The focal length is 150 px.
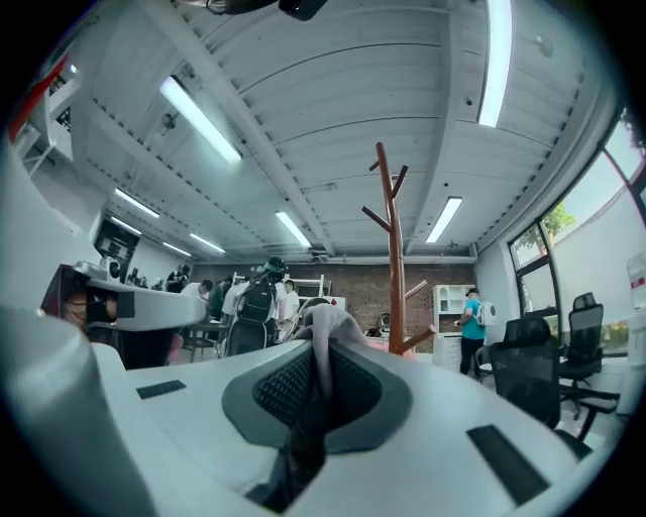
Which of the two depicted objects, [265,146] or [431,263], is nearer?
[265,146]

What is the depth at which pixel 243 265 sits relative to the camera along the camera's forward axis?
4335mm

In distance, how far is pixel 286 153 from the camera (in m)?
1.722

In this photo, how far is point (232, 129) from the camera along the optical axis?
135.8 cm

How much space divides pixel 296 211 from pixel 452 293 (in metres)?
3.861

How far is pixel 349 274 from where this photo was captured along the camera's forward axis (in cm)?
406.7

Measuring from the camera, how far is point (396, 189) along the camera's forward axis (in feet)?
1.223

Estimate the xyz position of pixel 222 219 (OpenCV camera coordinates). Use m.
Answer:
(-2.352, -0.939, 3.126)

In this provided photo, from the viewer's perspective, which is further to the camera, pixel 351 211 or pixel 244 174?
pixel 351 211

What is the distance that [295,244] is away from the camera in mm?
3940

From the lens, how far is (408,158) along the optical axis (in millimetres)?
1554

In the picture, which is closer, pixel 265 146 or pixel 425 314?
pixel 265 146

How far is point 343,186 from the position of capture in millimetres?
2166

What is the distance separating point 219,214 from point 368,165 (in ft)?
10.357

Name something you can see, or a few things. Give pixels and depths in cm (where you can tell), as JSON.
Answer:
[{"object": "brown wooden coat rack", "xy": [394, 259], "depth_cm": 33.1}, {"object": "grey cloth", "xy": [325, 338]}]

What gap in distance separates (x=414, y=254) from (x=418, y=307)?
4.275 feet

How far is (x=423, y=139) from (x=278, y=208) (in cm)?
250.0

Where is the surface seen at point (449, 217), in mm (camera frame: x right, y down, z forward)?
(1901, -635, 1865)
